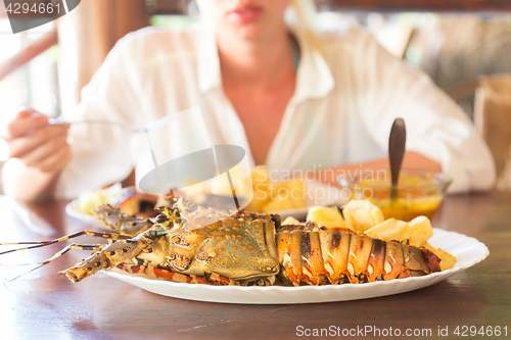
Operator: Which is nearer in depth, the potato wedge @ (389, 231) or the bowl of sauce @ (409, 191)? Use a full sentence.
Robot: Weighing the potato wedge @ (389, 231) against the bowl of sauce @ (409, 191) for camera distance, the nearer is the potato wedge.
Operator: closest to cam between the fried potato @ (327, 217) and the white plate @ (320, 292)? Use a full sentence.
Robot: Of the fried potato @ (327, 217) and the white plate @ (320, 292), the shallower in depth is the white plate.
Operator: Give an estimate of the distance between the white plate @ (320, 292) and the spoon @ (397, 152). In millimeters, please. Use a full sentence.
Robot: From the white plate @ (320, 292) to the spoon @ (397, 152) it is 279 millimetres.
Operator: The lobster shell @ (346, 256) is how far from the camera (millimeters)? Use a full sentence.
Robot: From the lens, the lobster shell @ (346, 256) is about 593 millimetres away.
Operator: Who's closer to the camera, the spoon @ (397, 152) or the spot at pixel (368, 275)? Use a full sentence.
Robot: Looking at the spoon @ (397, 152) and the spot at pixel (368, 275), the camera sits closer to the spot at pixel (368, 275).
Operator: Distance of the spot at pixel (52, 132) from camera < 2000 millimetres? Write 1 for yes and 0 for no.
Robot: 1
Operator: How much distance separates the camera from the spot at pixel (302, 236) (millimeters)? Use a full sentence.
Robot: The spot at pixel (302, 236) is at a depth of 604 millimetres.
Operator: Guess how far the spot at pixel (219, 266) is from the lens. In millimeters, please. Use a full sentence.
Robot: The spot at pixel (219, 266) has a depth from the camera of 586 millimetres.
